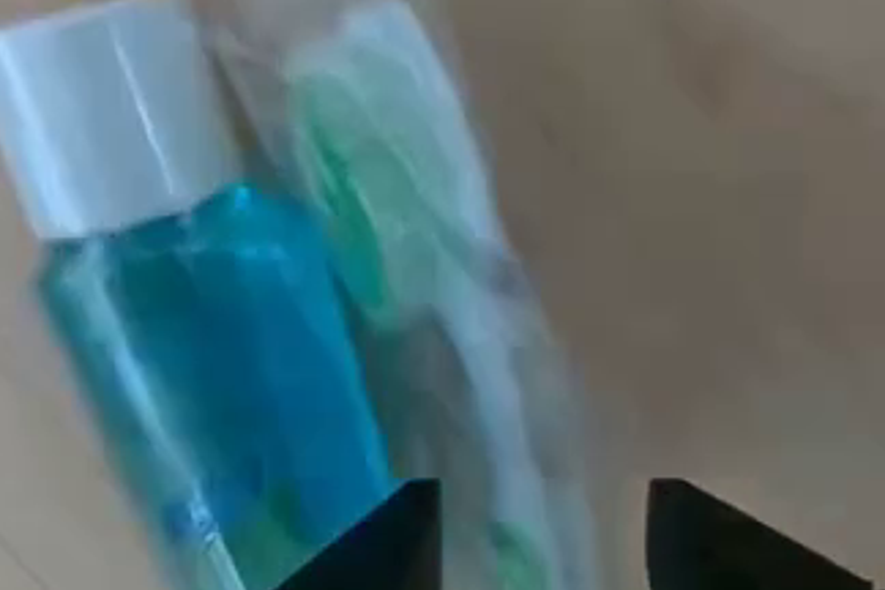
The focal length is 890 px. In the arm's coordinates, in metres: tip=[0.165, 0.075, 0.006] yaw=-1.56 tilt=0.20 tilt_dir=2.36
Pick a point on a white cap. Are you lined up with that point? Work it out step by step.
White cap: at (107, 118)
Where the gripper would land: (551, 443)
Error right in the image ≈ -0.052 m
Error up in the image ≈ 0.045 m
Image right, in the arm's axes = (cos(yaw), sin(yaw)) = (cos(-1.56), sin(-1.56)) = (0.011, -1.000)
Image up, in the arm's axes = (-sin(yaw), cos(yaw)) = (1.000, 0.011)
Move = error right * image right + error up * image up = -0.052 * (0.011, -1.000) + 0.045 * (1.000, 0.011) = (0.044, 0.052) m
Goal = tip + move = (0.165, 0.075) + (0.044, 0.052) = (0.209, 0.127) m
Distance to move = sqrt(0.044^2 + 0.052^2) = 0.068 m
Lined up (within 0.02 m)? 0.068 >= 0.02, so no
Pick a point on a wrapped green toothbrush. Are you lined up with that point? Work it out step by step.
Wrapped green toothbrush: at (430, 359)
Where the gripper would land: (551, 443)
Error right in the image ≈ -0.017 m
Error up in the image ≈ 0.012 m
Image right, in the arm's axes = (cos(yaw), sin(yaw)) = (cos(-1.56), sin(-1.56)) = (0.011, -1.000)
Image up, in the arm's axes = (-sin(yaw), cos(yaw)) = (1.000, 0.011)
Move = error right * image right + error up * image up = -0.017 * (0.011, -1.000) + 0.012 * (1.000, 0.011) = (0.012, 0.017) m
Goal = tip + move = (0.165, 0.075) + (0.012, 0.017) = (0.177, 0.092) m
Distance to move = sqrt(0.012^2 + 0.017^2) = 0.021 m
Lined up (within 0.02 m)? 0.021 >= 0.02, so no
